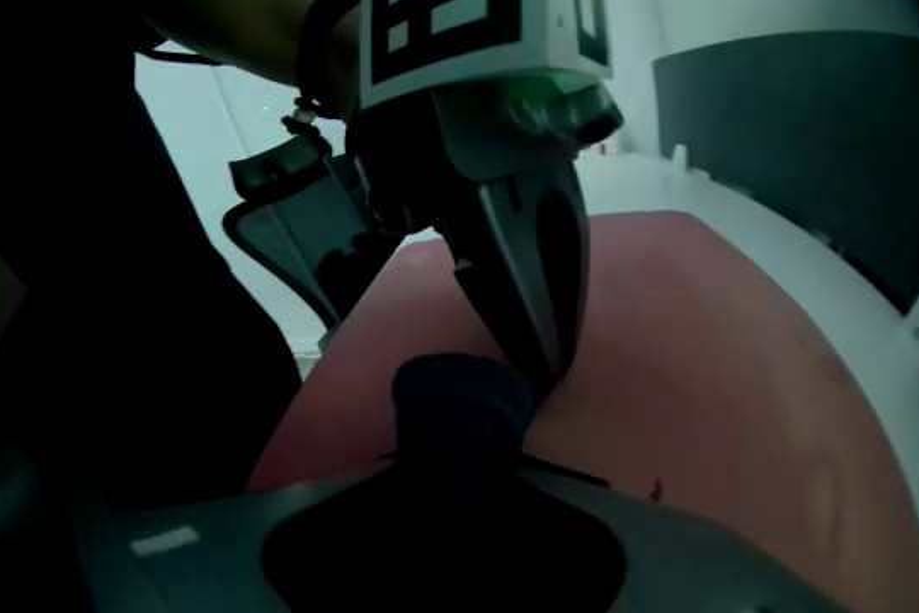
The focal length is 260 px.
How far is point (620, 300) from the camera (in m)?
0.156
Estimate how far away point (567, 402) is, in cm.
11.8
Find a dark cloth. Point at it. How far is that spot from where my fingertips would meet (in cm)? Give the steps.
Where the fingertips would meet: at (437, 457), depth: about 10.7 cm
Dark cloth: at (455, 416), depth: about 9.7 cm
Ahead = object depth - fingertip depth = 9.7 - 10.7 = -1.0 cm
Right of the fingertips: about 0.8 cm
Down from the fingertips: about -2.2 cm
Total distance = sqrt(ahead^2 + right^2 + down^2) = sqrt((-1.0)^2 + 0.8^2 + (-2.2)^2) = 2.5 cm
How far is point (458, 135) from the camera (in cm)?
6.3
